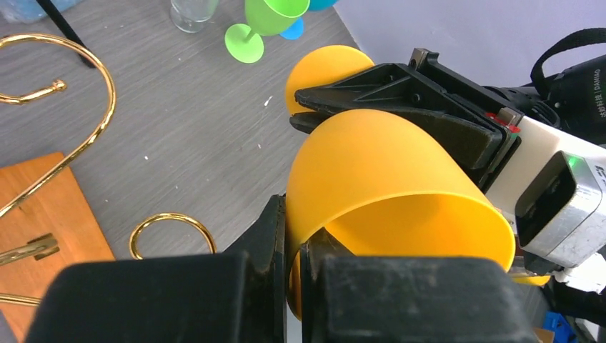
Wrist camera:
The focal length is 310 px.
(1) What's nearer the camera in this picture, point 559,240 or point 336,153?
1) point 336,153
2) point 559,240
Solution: 1) point 336,153
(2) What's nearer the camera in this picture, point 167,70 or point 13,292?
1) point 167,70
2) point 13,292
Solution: 2) point 13,292
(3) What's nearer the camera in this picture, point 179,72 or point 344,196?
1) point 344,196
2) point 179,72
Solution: 1) point 344,196
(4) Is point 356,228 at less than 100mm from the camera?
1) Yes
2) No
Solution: 2) No
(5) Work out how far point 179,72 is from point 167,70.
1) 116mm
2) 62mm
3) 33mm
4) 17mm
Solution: 4) 17mm
